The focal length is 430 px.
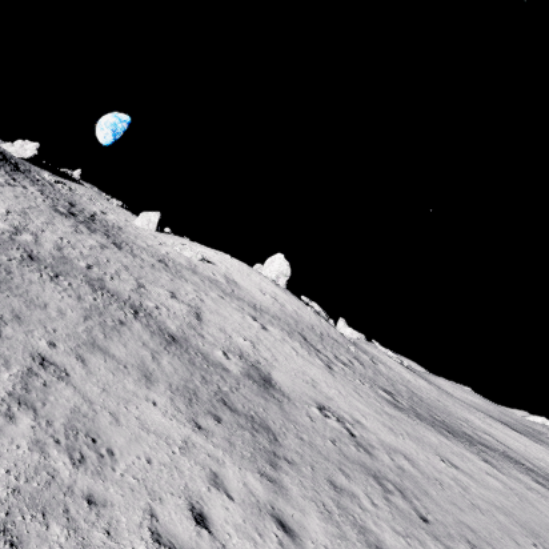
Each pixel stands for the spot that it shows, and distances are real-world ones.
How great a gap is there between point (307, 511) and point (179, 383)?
539 cm

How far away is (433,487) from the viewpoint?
14.9m

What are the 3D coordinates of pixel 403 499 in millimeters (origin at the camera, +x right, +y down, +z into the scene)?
(3786, 6610, 12920)

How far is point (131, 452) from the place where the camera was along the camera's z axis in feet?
29.7

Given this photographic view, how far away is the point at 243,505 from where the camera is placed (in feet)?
29.9

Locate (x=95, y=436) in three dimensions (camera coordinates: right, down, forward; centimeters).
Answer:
(-373, 336, 900)

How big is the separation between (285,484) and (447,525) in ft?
17.9

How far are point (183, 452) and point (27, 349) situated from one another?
4862mm

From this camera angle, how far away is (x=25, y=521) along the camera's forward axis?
6.34 m

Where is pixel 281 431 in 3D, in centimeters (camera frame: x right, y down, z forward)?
(22, 486, 1351)

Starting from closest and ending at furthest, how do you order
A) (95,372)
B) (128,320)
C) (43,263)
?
(95,372)
(128,320)
(43,263)

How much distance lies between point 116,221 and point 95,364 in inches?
1349

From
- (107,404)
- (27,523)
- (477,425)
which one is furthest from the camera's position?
(477,425)

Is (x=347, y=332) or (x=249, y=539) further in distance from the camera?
(x=347, y=332)

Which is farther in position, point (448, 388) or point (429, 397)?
point (448, 388)

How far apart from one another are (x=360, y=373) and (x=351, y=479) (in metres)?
16.6

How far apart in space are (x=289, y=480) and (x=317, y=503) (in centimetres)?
84

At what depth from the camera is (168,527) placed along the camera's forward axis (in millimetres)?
7576

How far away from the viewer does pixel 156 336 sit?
1635cm

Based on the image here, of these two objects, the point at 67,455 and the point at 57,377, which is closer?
the point at 67,455

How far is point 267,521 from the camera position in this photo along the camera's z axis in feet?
29.5

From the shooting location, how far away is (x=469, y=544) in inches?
478

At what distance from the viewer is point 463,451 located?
70.8 ft
